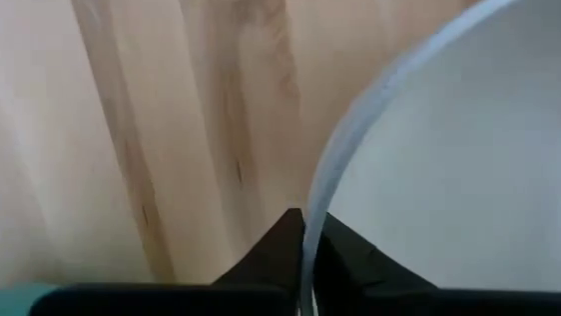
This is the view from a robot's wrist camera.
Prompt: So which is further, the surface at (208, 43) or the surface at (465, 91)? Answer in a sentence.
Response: Between the surface at (208, 43) and the surface at (465, 91), the object deeper in the scene is the surface at (208, 43).

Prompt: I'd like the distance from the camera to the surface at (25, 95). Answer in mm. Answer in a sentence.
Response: The depth of the surface at (25, 95) is 144 millimetres.

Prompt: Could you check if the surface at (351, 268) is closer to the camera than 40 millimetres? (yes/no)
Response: no

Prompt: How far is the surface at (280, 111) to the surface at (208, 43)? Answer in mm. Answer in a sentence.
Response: Going straight from the surface at (280, 111) to the surface at (208, 43) covers 43 millimetres.

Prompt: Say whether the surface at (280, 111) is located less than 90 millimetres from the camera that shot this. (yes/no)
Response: no

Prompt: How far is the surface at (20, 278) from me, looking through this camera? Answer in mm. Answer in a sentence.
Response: In this image, the depth of the surface at (20, 278) is roughly 164 millimetres.

